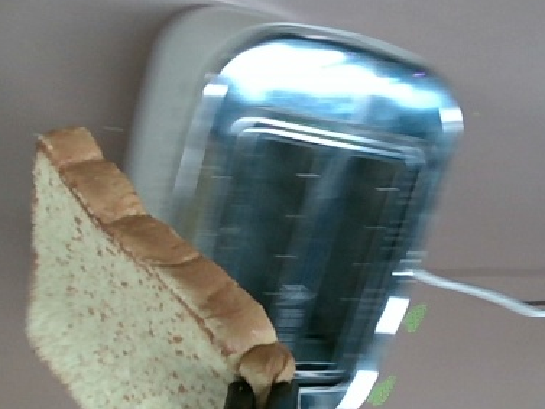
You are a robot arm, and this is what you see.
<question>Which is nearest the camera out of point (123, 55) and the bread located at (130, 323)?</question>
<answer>the bread located at (130, 323)</answer>
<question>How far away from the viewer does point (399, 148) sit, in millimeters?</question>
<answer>305 mm</answer>
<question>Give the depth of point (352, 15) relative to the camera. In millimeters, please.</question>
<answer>455 mm</answer>
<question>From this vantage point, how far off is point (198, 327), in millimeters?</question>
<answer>159 mm</answer>
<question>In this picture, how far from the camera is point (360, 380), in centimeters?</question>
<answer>37 cm</answer>
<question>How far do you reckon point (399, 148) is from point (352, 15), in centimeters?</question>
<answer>19 cm</answer>
